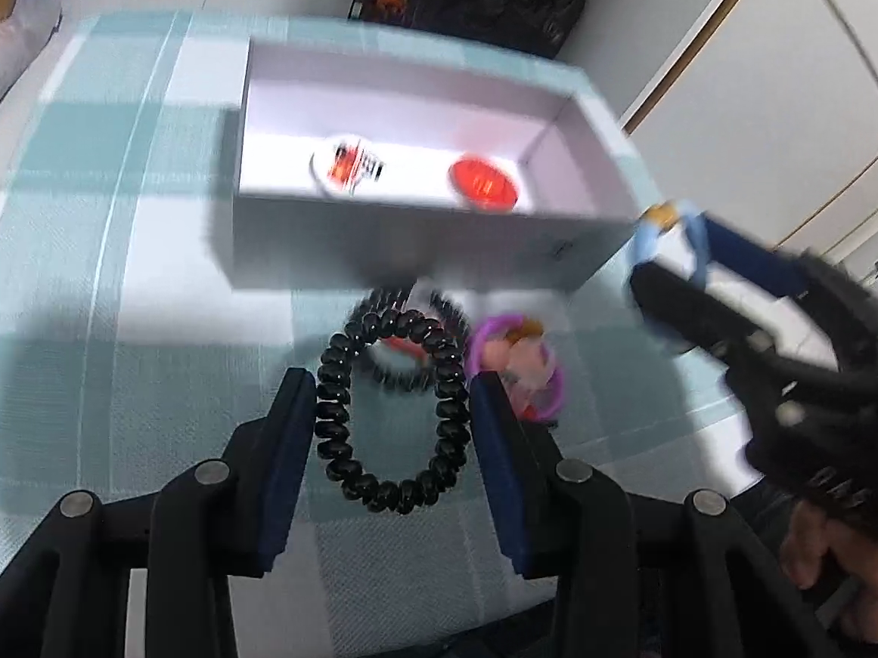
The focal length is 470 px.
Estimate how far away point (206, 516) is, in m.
0.07
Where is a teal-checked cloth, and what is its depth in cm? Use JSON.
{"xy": [111, 364], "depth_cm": 15.4}
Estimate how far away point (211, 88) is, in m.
0.25
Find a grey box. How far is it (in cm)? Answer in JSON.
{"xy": [296, 235], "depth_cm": 16.7}
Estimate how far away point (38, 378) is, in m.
0.14
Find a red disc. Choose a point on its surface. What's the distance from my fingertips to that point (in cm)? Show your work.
Where the fingertips would meet: at (388, 392), depth ~ 13.1 cm
Red disc: at (485, 183), depth ~ 25.7 cm
Ahead = object depth - fingertip depth = 25.7 - 13.1 = 12.6 cm
Right of the fingertips ~ 5.5 cm
Down from the fingertips ~ -8.4 cm
Straight-line distance = sqrt(ahead**2 + right**2 + down**2) = sqrt(12.6**2 + 5.5**2 + (-8.4)**2) = 16.1 cm
